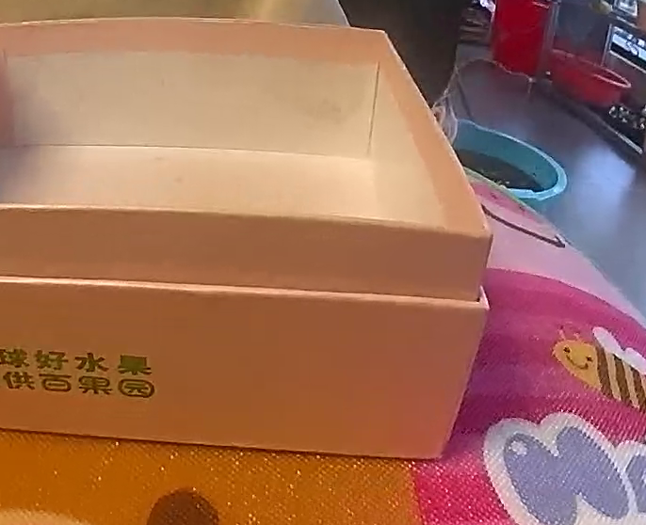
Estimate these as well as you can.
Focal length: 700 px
How distant is the spot at pixel (64, 98) from the spot at pixel (519, 179) in millimeters? Tell me briefly.
Answer: Just about 1309 mm.
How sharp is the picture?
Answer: Somewhat soft and slightly blurry
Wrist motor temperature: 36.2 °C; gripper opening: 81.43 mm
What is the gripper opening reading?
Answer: 81.43 mm
In three-dimensional space, how far apart are the spot at pixel (561, 135) and the spot at pixel (147, 293) in millimeters? Tell me briefly.
Answer: approx 2236 mm
Tell me the distance between the pink box at (110, 300) and the spot at pixel (150, 213). (Unit: millimeters) Tell me briefly.
Answer: That's roughly 23 mm.
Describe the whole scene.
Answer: An open, empty-looking pale pink or peach box with green Chinese writing on its front sits on a colorful surface printed with a cartoon bee. Behind it, a teal basin rests on a grey floor, and red containers can be seen further back.
please estimate depth for the spot at pixel (147, 293)
(Unit: millimeters) Tell me briefly.
Answer: Its depth is about 152 mm.
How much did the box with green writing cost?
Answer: The photo doesn't show what the box cost, so I can't tell.
